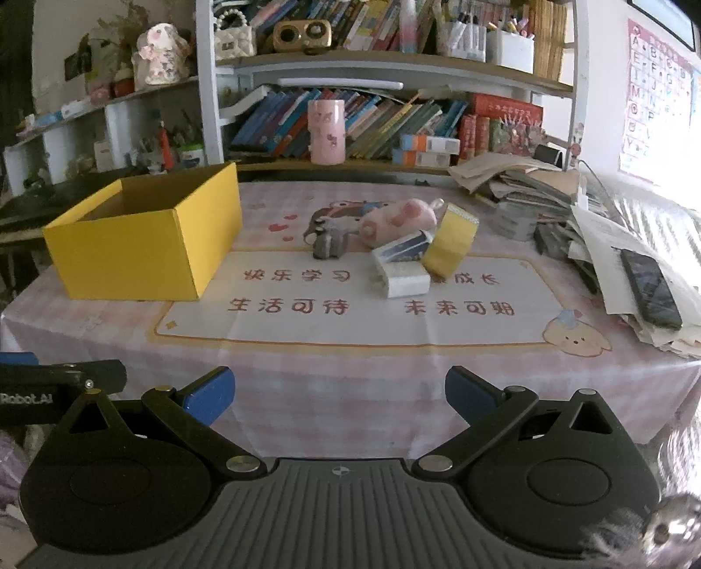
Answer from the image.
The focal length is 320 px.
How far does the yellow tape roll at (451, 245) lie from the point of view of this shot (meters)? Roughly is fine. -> That's 0.36 meters.
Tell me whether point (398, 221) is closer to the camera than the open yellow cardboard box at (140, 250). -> Nope.
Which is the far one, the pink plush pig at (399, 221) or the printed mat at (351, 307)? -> The pink plush pig is further away.
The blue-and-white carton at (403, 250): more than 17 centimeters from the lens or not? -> Yep.
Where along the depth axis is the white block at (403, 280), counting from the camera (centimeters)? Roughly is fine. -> 36 centimeters or so.
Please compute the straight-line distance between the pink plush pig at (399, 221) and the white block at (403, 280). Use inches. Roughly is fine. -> approx 4 inches
